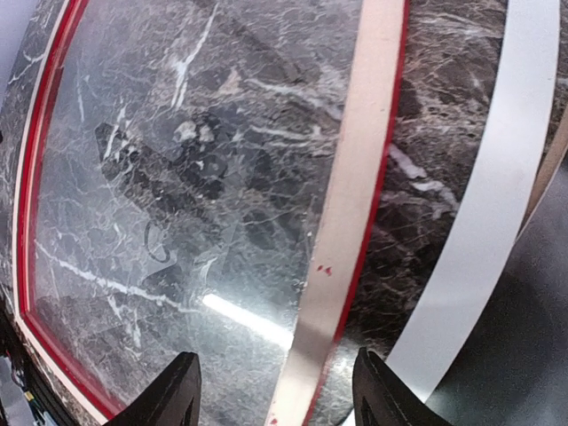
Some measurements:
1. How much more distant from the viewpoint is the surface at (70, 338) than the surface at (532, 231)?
136mm
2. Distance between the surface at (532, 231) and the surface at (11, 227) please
488mm
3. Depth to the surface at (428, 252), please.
107mm
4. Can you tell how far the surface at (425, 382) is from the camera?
102mm
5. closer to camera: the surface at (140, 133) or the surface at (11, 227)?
the surface at (140, 133)
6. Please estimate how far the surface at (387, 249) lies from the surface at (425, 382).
59mm
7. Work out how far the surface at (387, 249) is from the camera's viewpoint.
114mm
